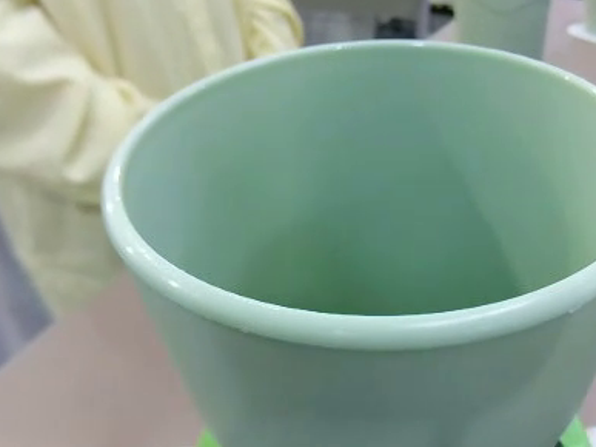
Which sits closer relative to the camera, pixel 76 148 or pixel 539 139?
pixel 539 139

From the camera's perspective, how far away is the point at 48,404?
0.847 feet

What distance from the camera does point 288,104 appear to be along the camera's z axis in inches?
4.54

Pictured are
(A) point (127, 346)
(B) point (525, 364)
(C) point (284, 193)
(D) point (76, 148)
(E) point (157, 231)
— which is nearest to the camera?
(B) point (525, 364)

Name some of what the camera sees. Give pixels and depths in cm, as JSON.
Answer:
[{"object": "cup", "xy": [385, 290], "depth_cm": 14.1}]

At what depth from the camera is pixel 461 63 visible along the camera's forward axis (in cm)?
11.0

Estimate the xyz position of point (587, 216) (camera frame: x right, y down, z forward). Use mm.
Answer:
(53, -1, 94)

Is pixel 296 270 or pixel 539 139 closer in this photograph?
pixel 539 139

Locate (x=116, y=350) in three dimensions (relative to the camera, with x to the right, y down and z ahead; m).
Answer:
(-0.099, 0.068, 0.288)

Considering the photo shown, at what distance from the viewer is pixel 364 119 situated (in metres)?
0.120

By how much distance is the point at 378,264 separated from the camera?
0.138 m

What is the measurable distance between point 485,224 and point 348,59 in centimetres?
4.8

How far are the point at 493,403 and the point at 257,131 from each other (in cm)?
7.2

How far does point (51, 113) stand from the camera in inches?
18.05

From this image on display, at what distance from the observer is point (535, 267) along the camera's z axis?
0.372ft

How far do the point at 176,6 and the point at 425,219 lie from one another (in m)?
0.464

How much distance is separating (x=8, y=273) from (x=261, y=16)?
1.450m

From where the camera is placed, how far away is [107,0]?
1.567ft
